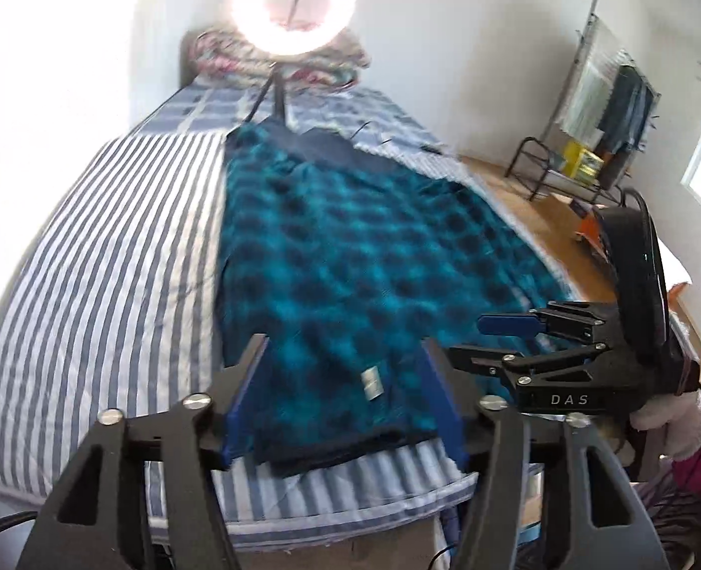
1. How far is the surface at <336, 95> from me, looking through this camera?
It's 48.9 inches away.
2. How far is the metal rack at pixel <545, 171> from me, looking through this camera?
It's 71.3 inches away.
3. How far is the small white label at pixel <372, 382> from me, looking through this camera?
It's 11.5 inches away.
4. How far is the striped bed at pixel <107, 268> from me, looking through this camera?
It's 12.0 inches away.
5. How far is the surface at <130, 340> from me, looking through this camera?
It's 10.2 inches away.
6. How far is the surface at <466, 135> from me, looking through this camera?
It's 78.6 inches away.
